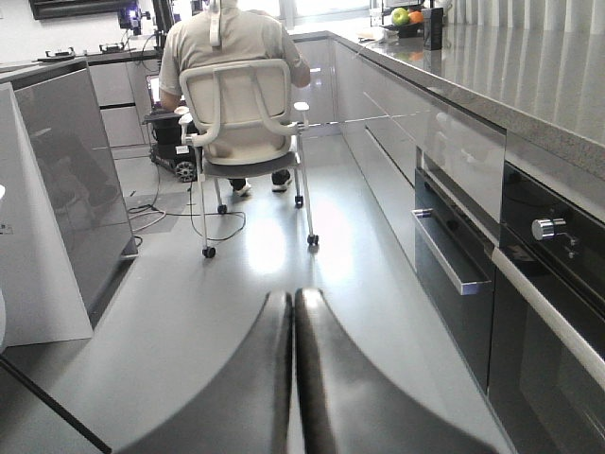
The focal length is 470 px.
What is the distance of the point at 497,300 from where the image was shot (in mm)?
995

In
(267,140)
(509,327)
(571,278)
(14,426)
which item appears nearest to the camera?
(571,278)

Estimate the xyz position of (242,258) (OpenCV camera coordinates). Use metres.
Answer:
(-0.225, 0.241, 2.131)

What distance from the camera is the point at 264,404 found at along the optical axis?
6.9 centimetres

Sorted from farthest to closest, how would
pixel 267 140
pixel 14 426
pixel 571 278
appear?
pixel 267 140, pixel 14 426, pixel 571 278

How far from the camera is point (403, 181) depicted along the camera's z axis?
1748mm

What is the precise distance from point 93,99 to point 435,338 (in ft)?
5.25

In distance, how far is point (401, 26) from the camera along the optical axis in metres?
2.16

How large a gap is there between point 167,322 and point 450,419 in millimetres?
1024

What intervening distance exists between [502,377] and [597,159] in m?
0.65

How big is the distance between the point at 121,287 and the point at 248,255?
22.07 inches

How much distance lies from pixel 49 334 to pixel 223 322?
63.4 cm

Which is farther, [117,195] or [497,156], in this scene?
[117,195]

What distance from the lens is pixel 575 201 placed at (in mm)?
648

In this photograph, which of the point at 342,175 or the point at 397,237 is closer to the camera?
the point at 397,237

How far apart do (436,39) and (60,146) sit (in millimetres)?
1351

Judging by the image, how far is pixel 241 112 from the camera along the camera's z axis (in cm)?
192.1

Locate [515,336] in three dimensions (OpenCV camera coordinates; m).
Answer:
(0.443, 0.258, 0.932)

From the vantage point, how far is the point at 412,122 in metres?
1.46

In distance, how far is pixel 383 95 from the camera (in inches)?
72.44

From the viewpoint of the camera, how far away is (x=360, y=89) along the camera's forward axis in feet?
7.95

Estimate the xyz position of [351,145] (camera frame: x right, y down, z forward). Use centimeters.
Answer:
(41.7, -42.7, 327.5)

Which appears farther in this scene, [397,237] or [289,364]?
[397,237]
